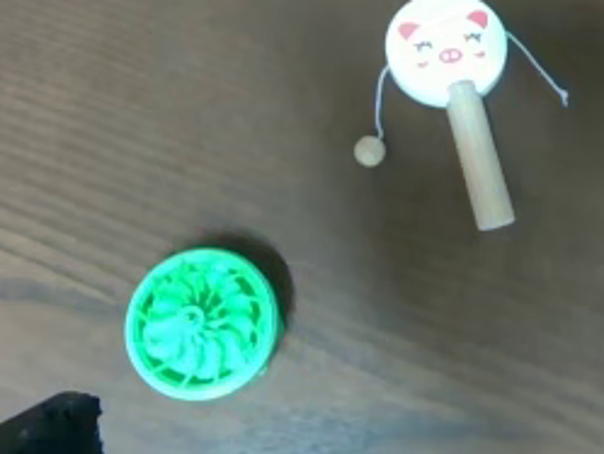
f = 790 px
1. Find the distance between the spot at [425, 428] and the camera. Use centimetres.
29.7 centimetres
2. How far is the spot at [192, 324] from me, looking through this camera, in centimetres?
28.9 centimetres
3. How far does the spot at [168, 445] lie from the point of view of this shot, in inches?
12.1 inches
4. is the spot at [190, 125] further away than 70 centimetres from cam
no
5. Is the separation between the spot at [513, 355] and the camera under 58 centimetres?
yes
